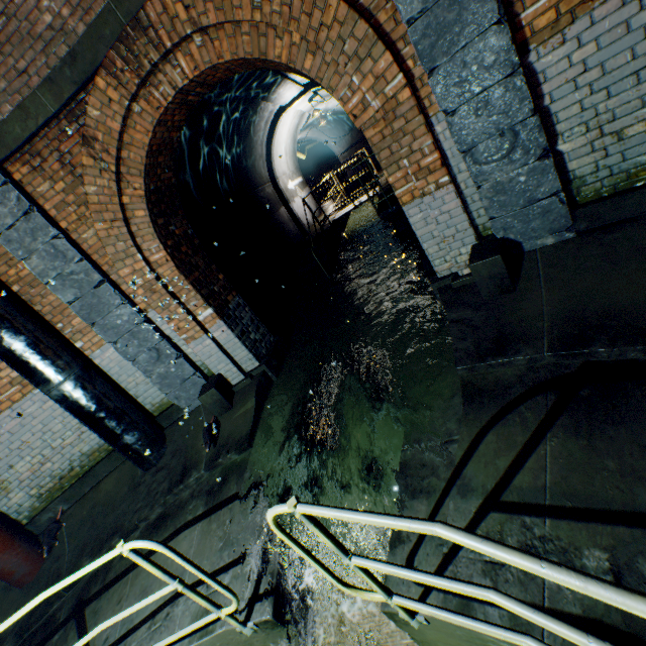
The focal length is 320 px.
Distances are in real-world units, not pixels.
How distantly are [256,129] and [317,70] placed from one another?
7176 mm

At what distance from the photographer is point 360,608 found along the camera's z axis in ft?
9.10

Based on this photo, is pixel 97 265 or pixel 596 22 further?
pixel 97 265

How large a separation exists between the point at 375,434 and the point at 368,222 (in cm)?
1048

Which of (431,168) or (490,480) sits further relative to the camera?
(431,168)

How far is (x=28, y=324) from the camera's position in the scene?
4414 millimetres

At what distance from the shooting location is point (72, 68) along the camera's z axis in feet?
12.3

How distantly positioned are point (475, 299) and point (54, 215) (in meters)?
5.65

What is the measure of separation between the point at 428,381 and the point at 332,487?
1545 mm

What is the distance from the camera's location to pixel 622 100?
2.61 meters

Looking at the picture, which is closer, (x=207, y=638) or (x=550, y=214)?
(x=207, y=638)

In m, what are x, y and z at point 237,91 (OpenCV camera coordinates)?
(-1.76, -4.79, 6.68)

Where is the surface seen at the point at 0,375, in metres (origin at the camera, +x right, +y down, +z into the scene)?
(-4.77, 0.78, 4.77)

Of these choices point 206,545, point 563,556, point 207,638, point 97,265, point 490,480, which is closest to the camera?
point 563,556

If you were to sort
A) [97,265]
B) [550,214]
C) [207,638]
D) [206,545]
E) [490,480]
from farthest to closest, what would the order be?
[97,265]
[206,545]
[550,214]
[207,638]
[490,480]

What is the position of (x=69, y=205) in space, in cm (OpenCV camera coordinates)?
(-349, -162, 444)

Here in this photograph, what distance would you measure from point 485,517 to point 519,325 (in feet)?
6.01

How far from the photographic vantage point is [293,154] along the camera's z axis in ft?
48.8

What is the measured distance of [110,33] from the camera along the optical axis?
3557 millimetres

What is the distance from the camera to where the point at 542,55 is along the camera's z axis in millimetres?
2672

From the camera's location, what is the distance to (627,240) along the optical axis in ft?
9.51

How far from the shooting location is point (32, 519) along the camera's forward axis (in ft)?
16.6

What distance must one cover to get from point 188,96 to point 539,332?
16.1 ft
